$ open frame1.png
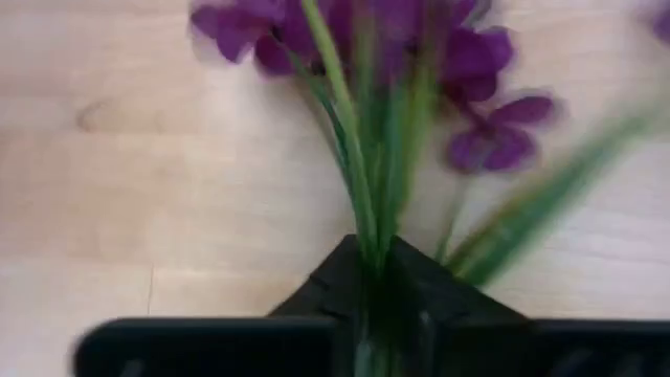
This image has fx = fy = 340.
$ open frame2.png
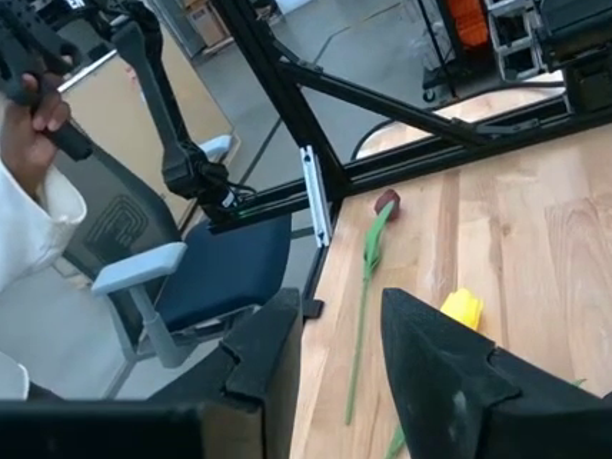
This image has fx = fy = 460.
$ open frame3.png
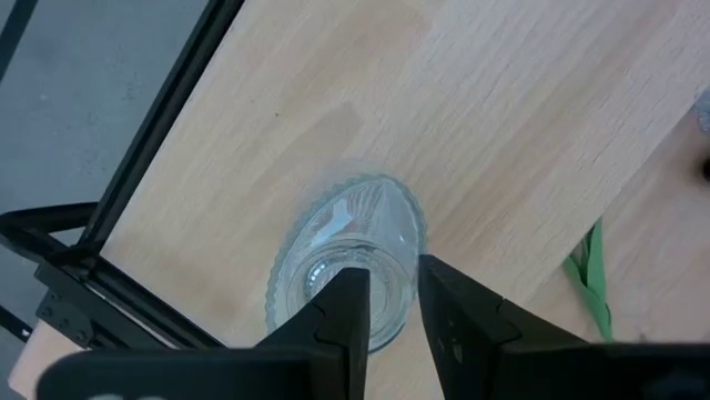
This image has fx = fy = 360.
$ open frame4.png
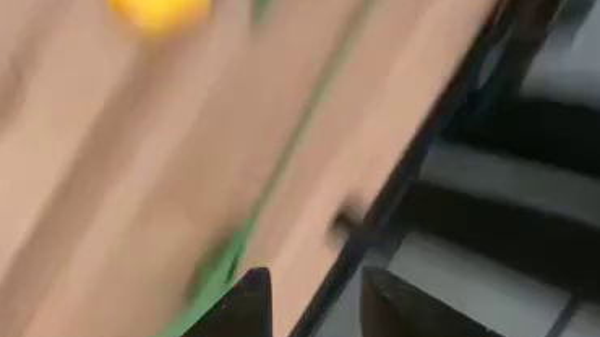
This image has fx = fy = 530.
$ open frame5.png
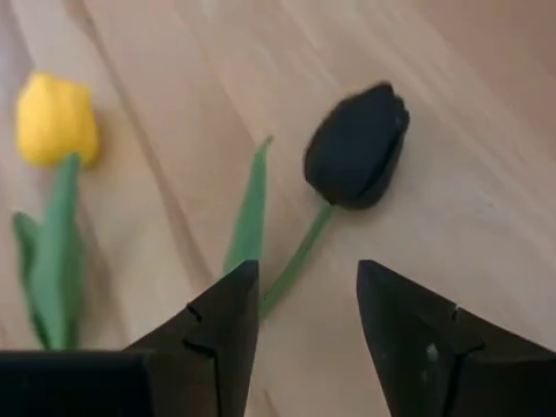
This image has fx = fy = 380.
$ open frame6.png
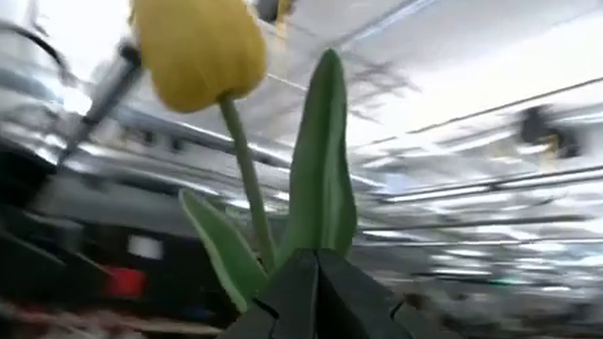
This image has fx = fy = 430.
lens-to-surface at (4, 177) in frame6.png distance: 33.5 centimeters
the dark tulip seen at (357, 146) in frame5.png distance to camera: 13.3 centimeters
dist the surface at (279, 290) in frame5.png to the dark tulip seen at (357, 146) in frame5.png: 6.7 centimeters
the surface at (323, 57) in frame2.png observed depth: 445.6 centimeters
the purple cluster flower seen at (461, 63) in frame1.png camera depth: 9.5 centimeters
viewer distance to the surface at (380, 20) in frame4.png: 34.1 centimeters
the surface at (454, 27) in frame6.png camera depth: 279.5 centimeters
